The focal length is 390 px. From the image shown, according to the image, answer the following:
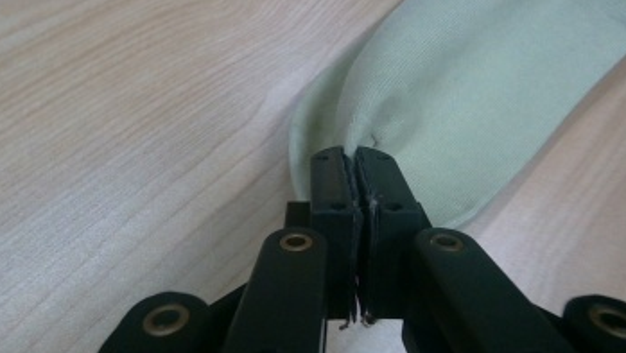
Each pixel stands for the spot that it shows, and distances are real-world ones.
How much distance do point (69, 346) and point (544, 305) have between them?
0.507 ft

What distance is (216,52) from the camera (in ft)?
0.497

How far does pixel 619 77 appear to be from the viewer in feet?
0.557

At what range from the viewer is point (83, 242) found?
125 mm

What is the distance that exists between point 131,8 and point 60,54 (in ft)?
0.107

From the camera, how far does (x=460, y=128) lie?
14.2cm

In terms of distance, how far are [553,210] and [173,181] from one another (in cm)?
14.0

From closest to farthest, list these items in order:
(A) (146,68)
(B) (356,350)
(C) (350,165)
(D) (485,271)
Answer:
(D) (485,271), (C) (350,165), (B) (356,350), (A) (146,68)

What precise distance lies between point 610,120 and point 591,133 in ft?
0.041

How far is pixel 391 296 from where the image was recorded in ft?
0.260

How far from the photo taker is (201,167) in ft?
0.449

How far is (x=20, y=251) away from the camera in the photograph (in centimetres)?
12.2

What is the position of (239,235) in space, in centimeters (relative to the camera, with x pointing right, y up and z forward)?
(-2.5, -2.0, 13.1)

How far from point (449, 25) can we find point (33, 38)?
0.509 feet

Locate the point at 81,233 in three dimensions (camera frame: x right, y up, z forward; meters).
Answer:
(-0.075, -0.019, 0.126)

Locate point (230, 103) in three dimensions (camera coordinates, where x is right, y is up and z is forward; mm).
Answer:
(-31, 28, 146)

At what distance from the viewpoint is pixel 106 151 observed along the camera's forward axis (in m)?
0.135

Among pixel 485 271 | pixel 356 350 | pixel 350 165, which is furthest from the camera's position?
pixel 356 350

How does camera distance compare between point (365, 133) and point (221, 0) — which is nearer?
point (365, 133)

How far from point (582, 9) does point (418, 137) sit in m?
0.102

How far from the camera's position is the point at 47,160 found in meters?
0.131

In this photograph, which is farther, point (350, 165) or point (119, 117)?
point (119, 117)
